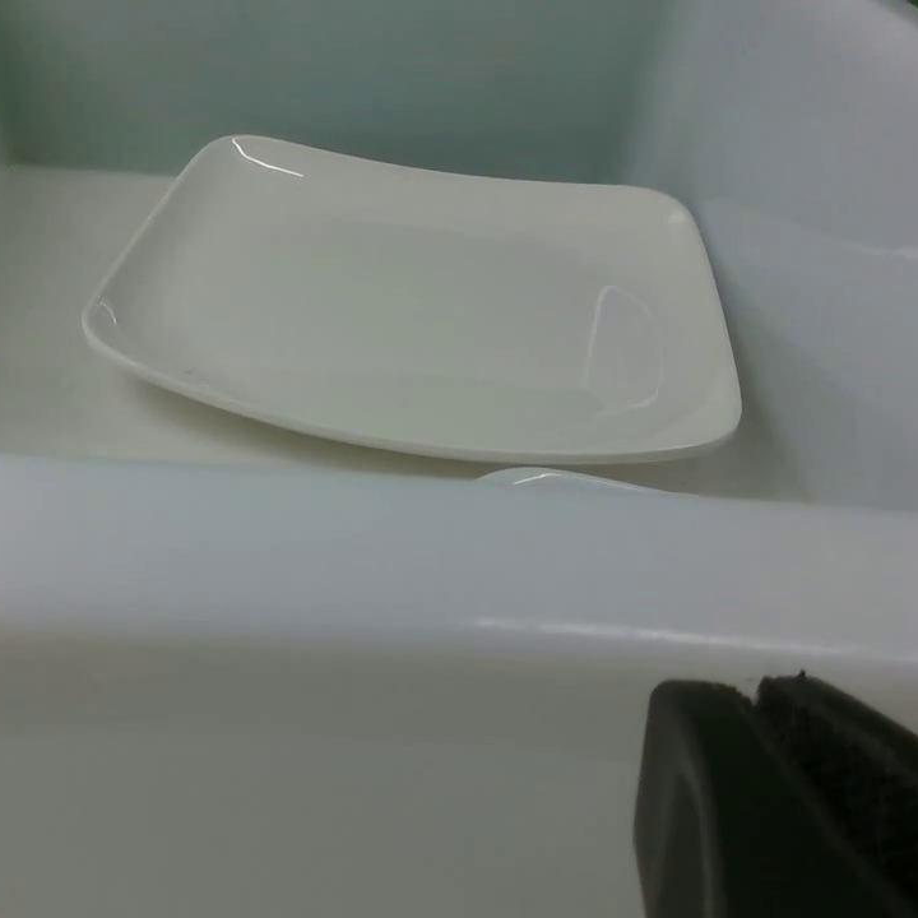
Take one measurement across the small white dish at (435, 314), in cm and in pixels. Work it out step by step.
Physical span ≈ 24.6 cm
Edges: (117, 266), (730, 347)
Span in the image = √((730 − 117)² + (347 − 266)²) = 618 px
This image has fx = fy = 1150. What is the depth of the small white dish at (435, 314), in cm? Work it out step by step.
Depth = focal length × physical span / span in the image = 1150 × 24.6 / 618 = 45.8 cm
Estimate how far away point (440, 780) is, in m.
0.145
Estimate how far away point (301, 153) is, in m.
0.571
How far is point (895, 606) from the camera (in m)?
0.136
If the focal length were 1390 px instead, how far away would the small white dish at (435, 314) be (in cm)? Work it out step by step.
Depth = focal length × physical span / span in the image = 1390 × 24.6 / 618 = 55.3 cm
